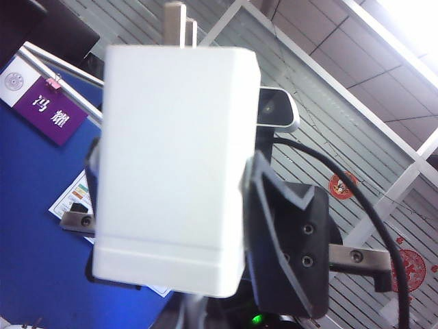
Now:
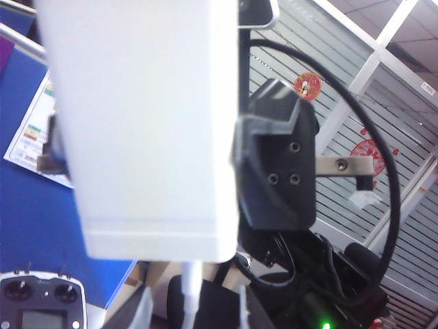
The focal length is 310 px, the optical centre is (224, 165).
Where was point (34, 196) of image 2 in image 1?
[64, 251]
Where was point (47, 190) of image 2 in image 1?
[77, 247]
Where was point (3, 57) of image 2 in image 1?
[75, 123]
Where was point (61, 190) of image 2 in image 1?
[90, 249]
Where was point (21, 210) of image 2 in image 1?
[48, 262]
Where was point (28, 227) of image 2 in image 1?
[49, 281]
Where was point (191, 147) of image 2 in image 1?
moved
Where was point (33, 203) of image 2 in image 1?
[61, 258]
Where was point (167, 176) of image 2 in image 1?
moved
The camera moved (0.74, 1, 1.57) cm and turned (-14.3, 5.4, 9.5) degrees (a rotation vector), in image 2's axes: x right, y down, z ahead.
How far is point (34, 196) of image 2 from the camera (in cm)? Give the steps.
Match in image 1: (64, 251)
Lens distortion: small
With the camera's turn undone = (64, 251) rotated by (14.3, -5.4, -9.5) degrees = (44, 202)
Shift in x = 44 - 34 = 10 px
Pixels from centre = 44 - 224 = -180 px
Depth = (focal length · move right - pixels from centre · move ahead) / shift = (310 · 0.74 - (-180) · 1.57) / 10 = (229.4 - (-282.6)) / 10 = 512 / 10 = 51.2 cm
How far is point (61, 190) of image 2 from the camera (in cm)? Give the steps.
Match in image 1: (90, 249)
Lens distortion: small
With the camera's turn undone = (90, 249) rotated by (14.3, -5.4, -9.5) degrees = (70, 195)
Shift in x = 70 - 61 = 9 px, too small to triangulate
Estimated depth ≈ 52.1 cm
